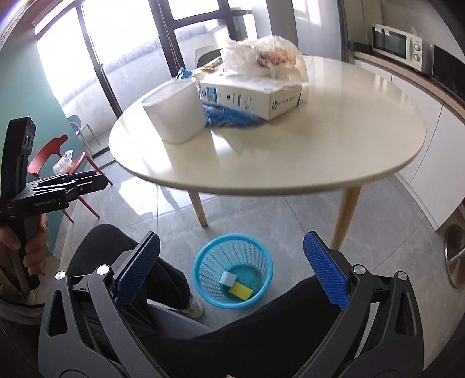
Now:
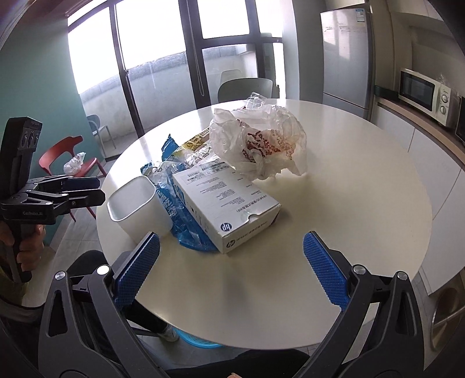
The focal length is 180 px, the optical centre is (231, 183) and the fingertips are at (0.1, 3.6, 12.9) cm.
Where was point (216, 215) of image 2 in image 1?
[256, 87]
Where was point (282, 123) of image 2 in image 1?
[282, 44]
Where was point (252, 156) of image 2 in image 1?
[266, 64]
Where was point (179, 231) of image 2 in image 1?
[215, 122]
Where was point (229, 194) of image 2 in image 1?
[258, 81]
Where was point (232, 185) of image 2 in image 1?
[257, 79]
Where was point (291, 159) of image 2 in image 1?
[295, 68]
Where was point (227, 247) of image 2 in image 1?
[273, 110]
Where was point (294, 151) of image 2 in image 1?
[296, 62]
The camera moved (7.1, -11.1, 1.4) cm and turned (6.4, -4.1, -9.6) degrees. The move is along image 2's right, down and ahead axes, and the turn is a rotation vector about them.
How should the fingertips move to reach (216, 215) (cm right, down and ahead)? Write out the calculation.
Same point in image 1: (256, 87)
Lens distortion: too large to triangulate
Depth by eye ≈ 17.3 cm
Right of the camera = (x - centre x) × depth / focal length = (216 - 231) × 17.3 / 180 = -1.4 cm
Down from the camera = (y - centre y) × depth / focal length = (215 - 183) × 17.3 / 180 = 3.1 cm
From the fingertips = (right, down, depth) - fingertips = (-1.4, 3.1, 17.3) - (0.1, 3.6, 12.9) = (-1.5, -0.5, 4.4) cm
Between the fingers? no
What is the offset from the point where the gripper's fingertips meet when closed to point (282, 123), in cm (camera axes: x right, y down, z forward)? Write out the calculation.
Same point in image 1: (282, 44)
Lens distortion: too large to triangulate
Depth by eye ≈ 23.2 cm
Right of the camera ≈ 7.1 cm
Down from the camera ≈ -8.4 cm
From the fingertips = (right, down, depth) - fingertips = (7.1, -8.4, 23.2) - (0.1, 3.6, 12.9) = (7.0, -12.0, 10.3) cm
Between the fingers? no
